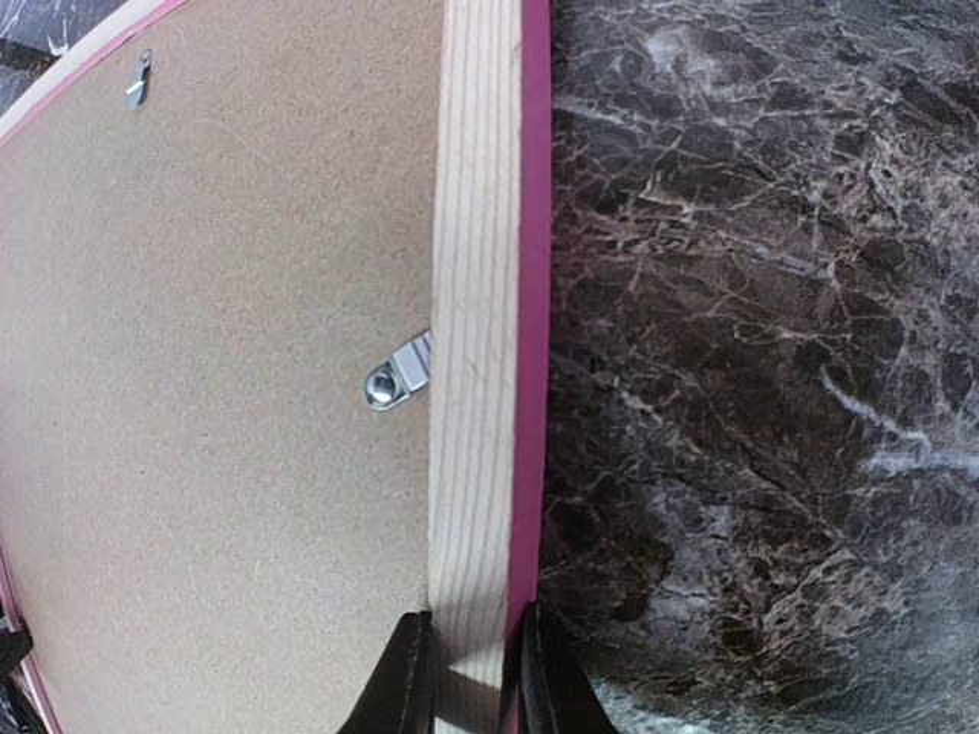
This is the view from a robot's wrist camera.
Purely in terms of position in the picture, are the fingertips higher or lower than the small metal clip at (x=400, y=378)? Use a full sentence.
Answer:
The fingertips are lower in the picture.
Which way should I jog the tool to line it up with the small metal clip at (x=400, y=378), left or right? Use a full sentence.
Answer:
To line up with the small metal clip at (x=400, y=378), the gripper must shift left.
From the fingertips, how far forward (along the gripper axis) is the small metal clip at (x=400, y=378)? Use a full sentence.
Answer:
The forward offset of the small metal clip at (x=400, y=378) from the gripper's fingertips along the tool axis is 2.6 cm.
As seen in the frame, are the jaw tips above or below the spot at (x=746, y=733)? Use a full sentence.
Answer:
The jaw tips appear above the spot at (x=746, y=733) in the frame.
